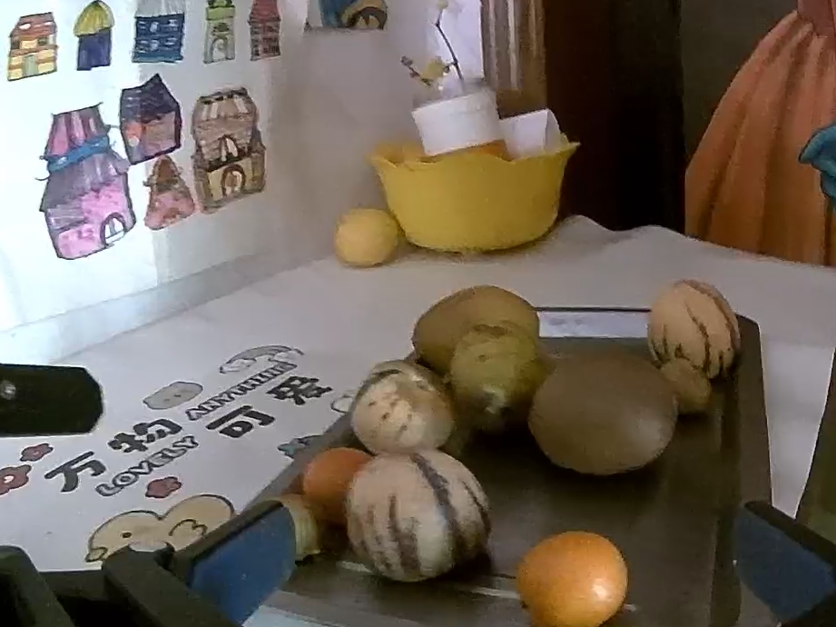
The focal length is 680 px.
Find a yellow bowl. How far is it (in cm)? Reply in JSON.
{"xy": [470, 191], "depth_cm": 60.8}
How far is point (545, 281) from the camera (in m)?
0.579
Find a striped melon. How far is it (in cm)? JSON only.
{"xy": [416, 513], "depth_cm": 22.6}
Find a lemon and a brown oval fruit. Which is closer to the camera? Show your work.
Lemon: at (368, 236), depth ≈ 63.1 cm
Brown oval fruit: at (602, 413), depth ≈ 28.4 cm
Comparison: 28.4 < 63.1
Closer to the camera: brown oval fruit
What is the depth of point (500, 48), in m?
0.726
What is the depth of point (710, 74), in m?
0.827
